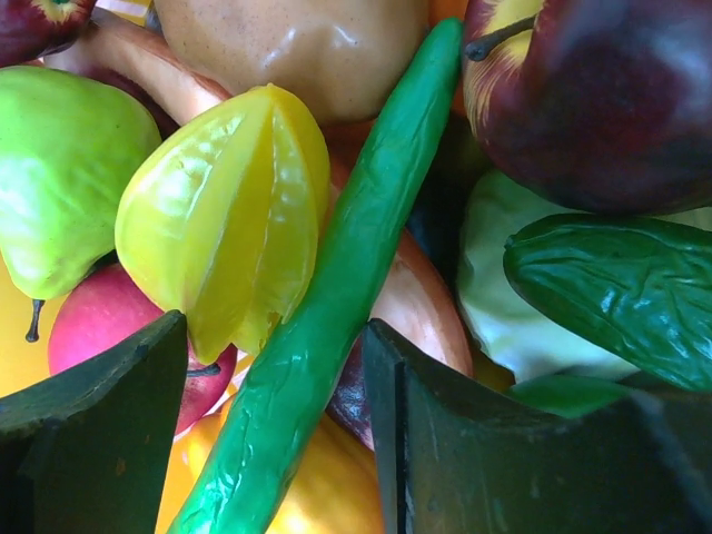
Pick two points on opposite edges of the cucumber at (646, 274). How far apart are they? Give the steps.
True span ≈ 3.2 cm
Edge pixels: (628, 361), (658, 219)
Span in the image = √((658 - 628)² + (361 - 219)²) = 145 px
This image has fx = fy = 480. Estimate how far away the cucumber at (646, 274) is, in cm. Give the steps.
Distance from the camera = focal length × true span / span in the image = 480 × 3.2 / 145 = 10.6 cm
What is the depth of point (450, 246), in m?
0.195
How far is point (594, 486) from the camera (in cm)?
3.8
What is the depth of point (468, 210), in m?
0.169
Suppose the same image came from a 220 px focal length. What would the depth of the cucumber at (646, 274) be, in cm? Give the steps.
Distance from the camera = focal length × true span / span in the image = 220 × 3.2 / 145 = 4.9 cm
